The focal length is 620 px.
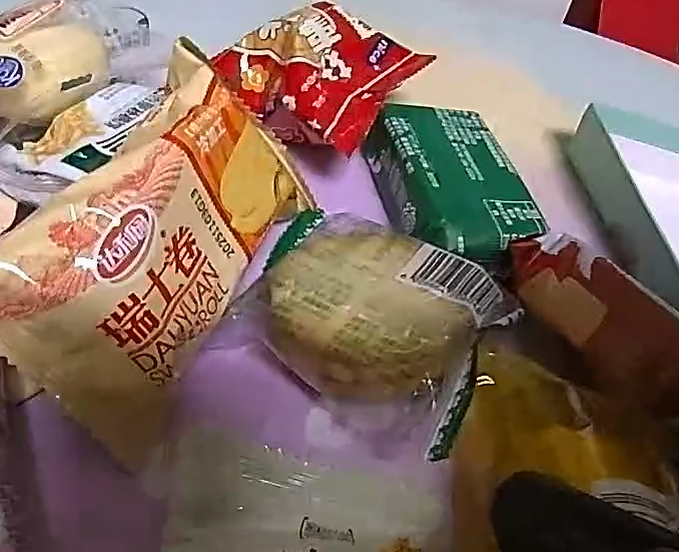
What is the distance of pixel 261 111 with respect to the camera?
0.706 feet

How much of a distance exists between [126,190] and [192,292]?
0.029 metres

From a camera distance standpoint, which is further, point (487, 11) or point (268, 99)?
point (487, 11)

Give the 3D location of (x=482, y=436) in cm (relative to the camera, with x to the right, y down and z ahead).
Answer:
(3.4, 3.6, 14.0)

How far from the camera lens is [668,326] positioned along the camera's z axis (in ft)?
0.427

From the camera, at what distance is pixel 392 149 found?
0.208m

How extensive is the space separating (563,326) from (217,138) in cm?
10.0

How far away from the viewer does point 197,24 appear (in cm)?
29.2

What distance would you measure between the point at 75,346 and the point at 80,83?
0.361ft

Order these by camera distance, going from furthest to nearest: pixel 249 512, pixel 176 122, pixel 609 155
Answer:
1. pixel 609 155
2. pixel 176 122
3. pixel 249 512

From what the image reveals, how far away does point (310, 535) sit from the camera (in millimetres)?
122

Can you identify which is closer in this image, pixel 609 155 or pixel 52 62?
pixel 52 62

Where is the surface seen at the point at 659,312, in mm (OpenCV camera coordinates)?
(76, 4, 134)

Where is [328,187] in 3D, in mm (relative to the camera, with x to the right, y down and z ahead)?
(-3, -31, 217)

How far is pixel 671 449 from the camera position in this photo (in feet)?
0.420

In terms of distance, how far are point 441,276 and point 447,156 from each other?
0.190 ft

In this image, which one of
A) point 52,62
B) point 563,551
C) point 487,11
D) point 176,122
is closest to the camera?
point 563,551

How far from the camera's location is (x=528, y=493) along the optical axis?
10.8 cm

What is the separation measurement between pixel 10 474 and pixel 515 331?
0.430 ft

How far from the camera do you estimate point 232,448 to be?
0.445 ft

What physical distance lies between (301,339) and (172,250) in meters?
0.037

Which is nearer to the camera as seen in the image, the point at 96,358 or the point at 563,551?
the point at 563,551

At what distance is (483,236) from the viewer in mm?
182
